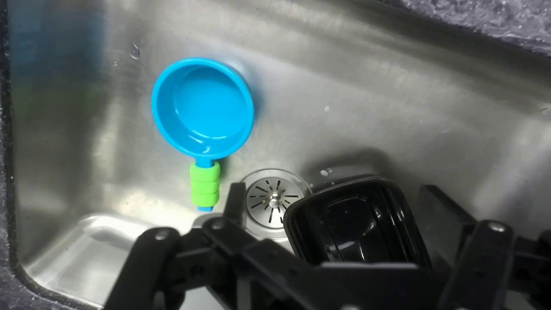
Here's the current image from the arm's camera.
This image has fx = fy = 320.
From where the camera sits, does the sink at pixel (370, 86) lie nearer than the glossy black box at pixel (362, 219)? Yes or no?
yes
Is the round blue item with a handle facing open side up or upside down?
Open side up
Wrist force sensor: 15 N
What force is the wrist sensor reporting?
The wrist sensor is reporting a force of 15 N.
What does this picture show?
A black robot gripper is over a metal sink that holds a blue pan-like item with a green handle and a glossy black container near the drain.
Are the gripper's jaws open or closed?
Open
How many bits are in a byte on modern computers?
Eight bits
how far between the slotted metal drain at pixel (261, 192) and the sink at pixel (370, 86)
20 cm
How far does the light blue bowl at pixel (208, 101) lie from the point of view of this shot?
39 cm
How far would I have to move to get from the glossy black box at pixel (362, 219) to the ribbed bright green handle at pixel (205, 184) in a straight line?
21 cm
